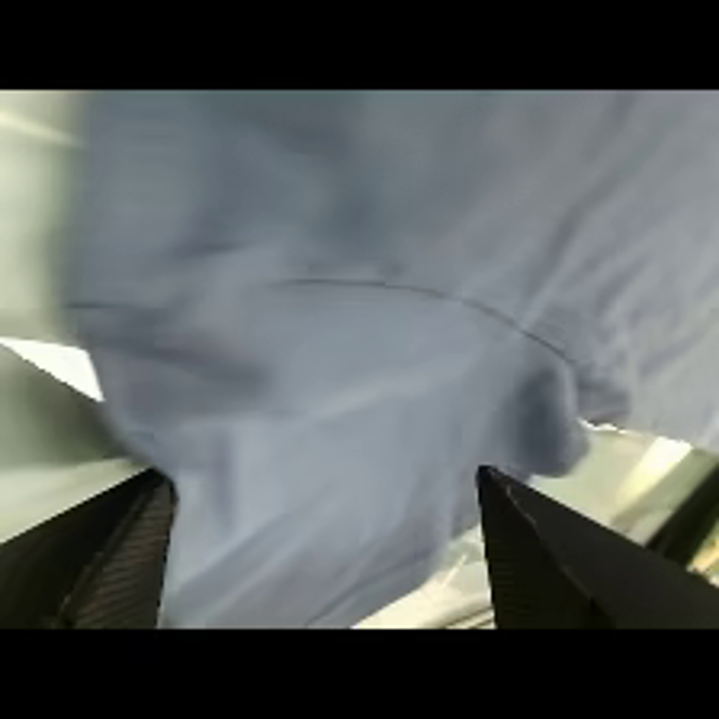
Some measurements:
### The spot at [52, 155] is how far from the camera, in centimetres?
12.6 centimetres

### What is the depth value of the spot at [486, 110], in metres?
0.179 metres

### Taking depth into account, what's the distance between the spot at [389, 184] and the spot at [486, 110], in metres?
0.029 metres

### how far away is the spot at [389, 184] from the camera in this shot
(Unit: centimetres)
17.7 centimetres

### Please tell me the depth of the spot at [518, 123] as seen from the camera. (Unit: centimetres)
18.9 centimetres

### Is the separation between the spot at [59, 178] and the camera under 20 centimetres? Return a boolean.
true

